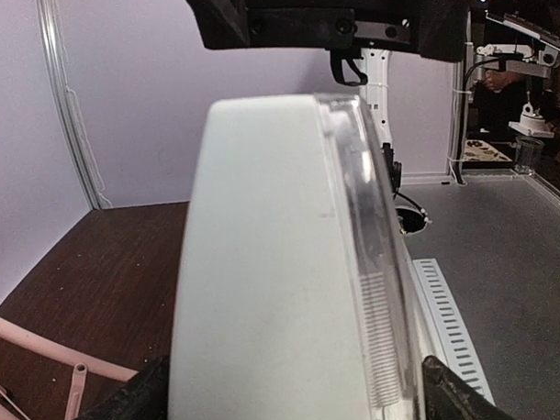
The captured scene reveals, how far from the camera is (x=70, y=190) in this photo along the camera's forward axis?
747 mm

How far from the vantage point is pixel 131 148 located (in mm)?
766

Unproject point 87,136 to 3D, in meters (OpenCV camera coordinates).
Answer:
(-0.553, -0.214, 0.756)

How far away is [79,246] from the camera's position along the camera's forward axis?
61.9cm

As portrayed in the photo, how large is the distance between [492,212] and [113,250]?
31.25 inches

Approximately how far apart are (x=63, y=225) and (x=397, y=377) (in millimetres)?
900

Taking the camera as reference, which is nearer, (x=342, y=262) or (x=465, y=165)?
(x=342, y=262)

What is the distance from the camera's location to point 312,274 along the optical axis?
74 mm

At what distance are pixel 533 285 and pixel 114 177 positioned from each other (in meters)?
1.01

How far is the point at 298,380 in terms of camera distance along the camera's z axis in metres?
0.06

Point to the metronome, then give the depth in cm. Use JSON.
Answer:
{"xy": [275, 264], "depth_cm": 7.6}

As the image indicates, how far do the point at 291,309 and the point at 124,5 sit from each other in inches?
32.60

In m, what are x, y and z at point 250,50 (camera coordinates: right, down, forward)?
(-0.069, -0.355, 0.626)

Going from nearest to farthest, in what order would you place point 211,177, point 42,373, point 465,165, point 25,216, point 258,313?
point 258,313 < point 211,177 < point 42,373 < point 25,216 < point 465,165

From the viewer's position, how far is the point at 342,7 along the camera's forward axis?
4.85 inches

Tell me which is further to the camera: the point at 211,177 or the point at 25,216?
the point at 25,216

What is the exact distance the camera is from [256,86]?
665mm

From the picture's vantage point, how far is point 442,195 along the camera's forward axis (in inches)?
24.16
